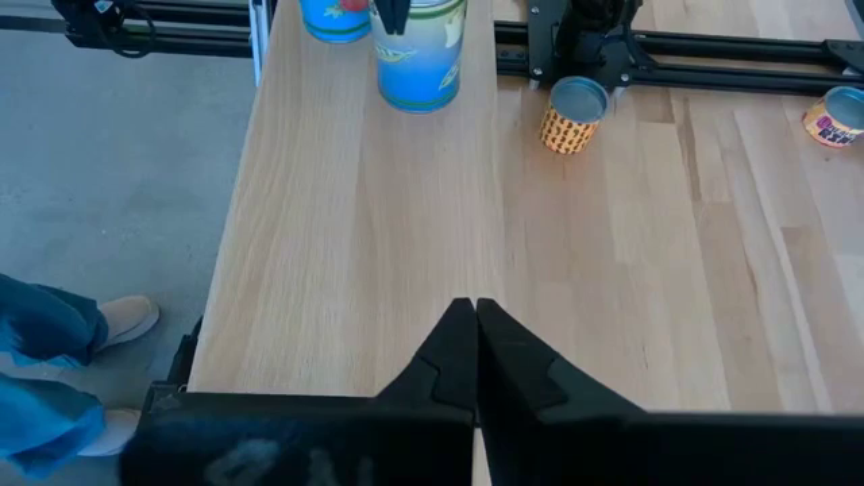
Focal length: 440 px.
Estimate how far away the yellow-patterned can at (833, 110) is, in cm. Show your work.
Real size ≈ 6.7 cm
Opposite edges: (833, 89), (833, 146)
Apparent size = 146 − 89 = 57 px
Depth = focal length × real size ÷ apparent size = 440 × 6.7 ÷ 57 = 51.7 cm
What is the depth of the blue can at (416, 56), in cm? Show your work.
Real size ≈ 5.9 cm
Opposite edges: (377, 56), (459, 56)
Apparent size = 459 − 377 = 82 px
Depth = focal length × real size ÷ apparent size = 440 × 5.9 ÷ 82 = 31.7 cm
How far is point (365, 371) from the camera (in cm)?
26.8
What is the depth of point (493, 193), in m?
0.32
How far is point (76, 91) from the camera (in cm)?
153.6
